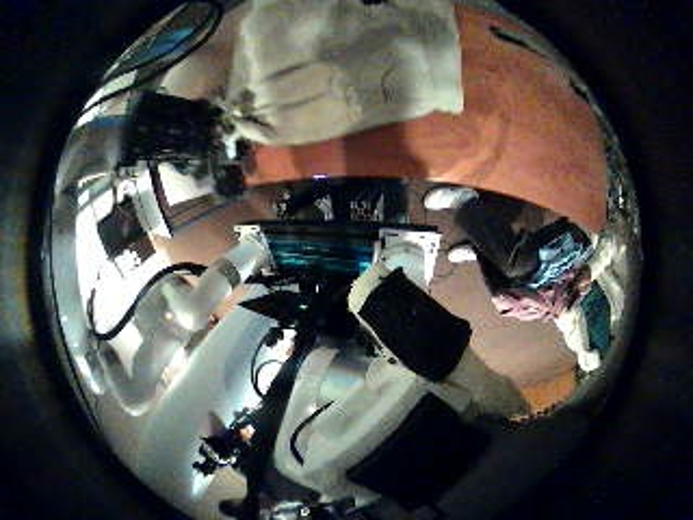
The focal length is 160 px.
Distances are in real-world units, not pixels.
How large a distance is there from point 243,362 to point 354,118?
0.952 metres

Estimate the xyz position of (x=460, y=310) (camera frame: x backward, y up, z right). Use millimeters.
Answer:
(-1227, -499, 1085)

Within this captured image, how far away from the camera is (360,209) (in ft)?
1.253

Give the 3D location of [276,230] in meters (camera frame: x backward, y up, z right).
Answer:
(-0.446, 0.072, -0.184)

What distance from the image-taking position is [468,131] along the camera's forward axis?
0.150 metres

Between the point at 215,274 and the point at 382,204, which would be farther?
the point at 382,204

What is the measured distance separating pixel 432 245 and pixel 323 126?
0.299 m

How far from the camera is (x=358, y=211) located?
1.272ft

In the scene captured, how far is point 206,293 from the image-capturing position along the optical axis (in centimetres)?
31.8

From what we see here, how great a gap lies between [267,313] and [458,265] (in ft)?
3.954

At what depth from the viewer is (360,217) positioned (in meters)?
0.397

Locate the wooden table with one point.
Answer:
(531,131)

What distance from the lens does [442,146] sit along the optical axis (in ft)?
0.584

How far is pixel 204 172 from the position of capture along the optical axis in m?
0.182

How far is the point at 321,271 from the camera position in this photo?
0.474m

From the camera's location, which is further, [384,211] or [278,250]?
[384,211]

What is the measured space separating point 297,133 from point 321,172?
3.13 inches
